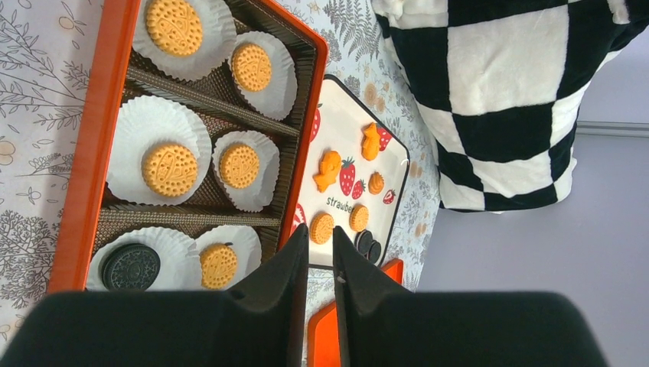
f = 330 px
Question: Pushed sideways the short way to the frame's border, which border does the round cookie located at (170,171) hit, left or right?
Answer: left

Question: Sweeping your eyes across from the left edge, would the round cookie be seen before or after the midpoint?
Answer: before

Question: Which side edge, right or left, could the orange box located at (66,269) reach with the shorter sideways trip?
Answer: left

Question: Of the left or right border of the picture, which does the orange box located at (66,269) sit away from?
Answer: right

